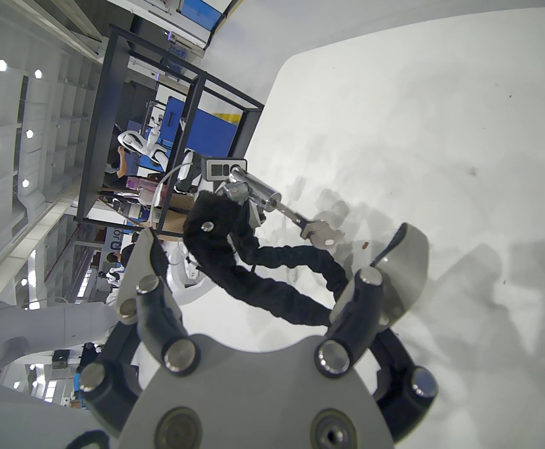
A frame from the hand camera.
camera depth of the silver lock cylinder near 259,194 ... 177 mm.
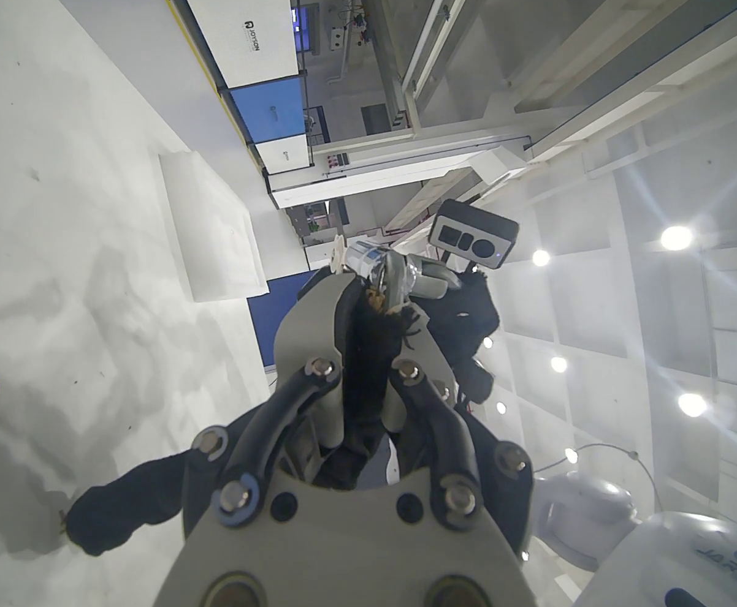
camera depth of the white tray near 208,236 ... 377 mm.
